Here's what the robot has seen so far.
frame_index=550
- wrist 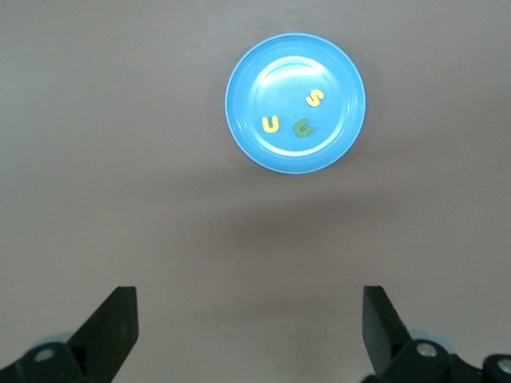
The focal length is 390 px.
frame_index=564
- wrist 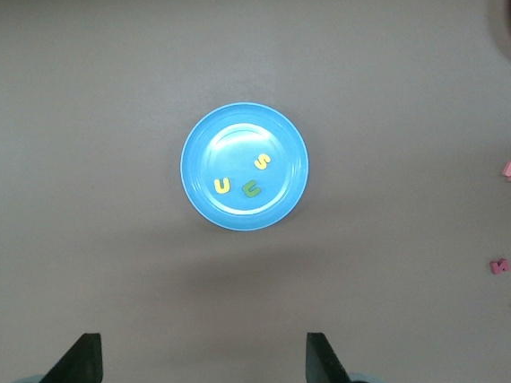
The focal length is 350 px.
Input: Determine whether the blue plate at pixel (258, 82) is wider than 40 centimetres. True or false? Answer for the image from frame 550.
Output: false
